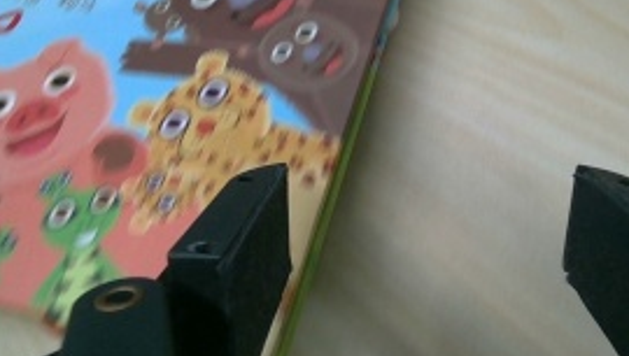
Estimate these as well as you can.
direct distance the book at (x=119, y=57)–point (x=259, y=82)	50 millimetres
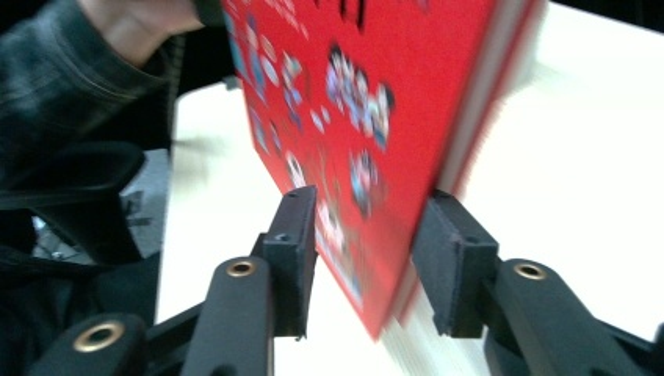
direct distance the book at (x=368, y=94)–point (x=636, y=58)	422 millimetres
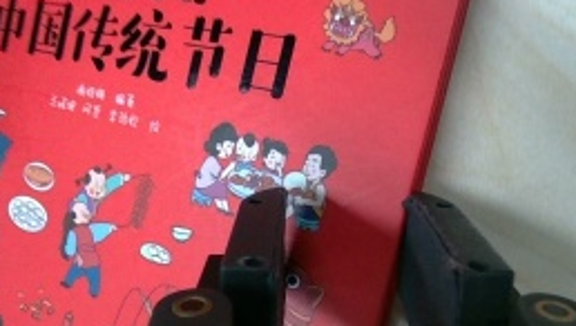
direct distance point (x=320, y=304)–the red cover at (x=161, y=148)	55 millimetres
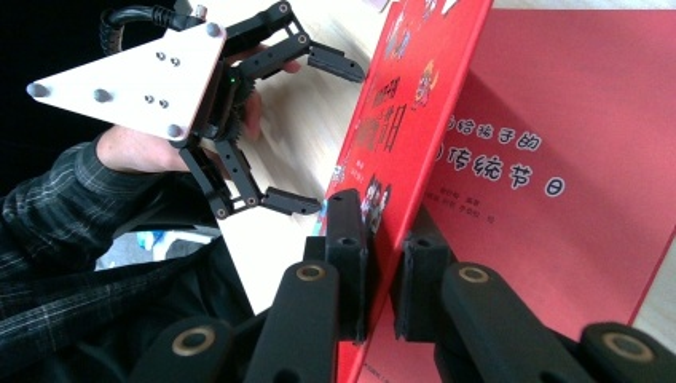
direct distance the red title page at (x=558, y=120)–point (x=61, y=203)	406 millimetres
